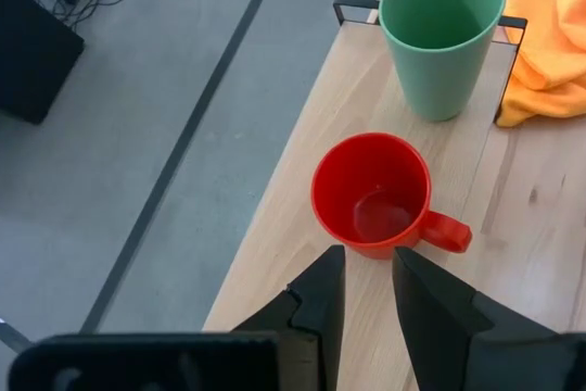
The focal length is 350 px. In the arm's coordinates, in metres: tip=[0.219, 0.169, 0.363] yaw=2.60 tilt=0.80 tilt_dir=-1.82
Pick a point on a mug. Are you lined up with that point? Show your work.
Mug: pixel (372, 198)
Going straight down, the gripper lands at: (431, 327)
Error right in the picture ≈ -0.035 m
Error up in the picture ≈ 0.109 m
Picture right, in the arm's axes = (cos(yaw), sin(yaw)) = (cos(2.60), sin(2.60)) = (-0.857, 0.516)
Picture up, in the arm's axes = (-sin(yaw), cos(yaw)) = (-0.516, -0.857)
Move = error right * picture right + error up * picture up = -0.035 * (-0.857, 0.516) + 0.109 * (-0.516, -0.857) = (-0.026, -0.111) m
Target = tip + move = (0.219, 0.169) + (-0.026, -0.111) = (0.193, 0.058) m
Length of the move = sqrt((-0.026)^2 + (-0.111)^2) = 0.114 m
Lined up (within 0.02 m)? 0.114 >= 0.02, so no
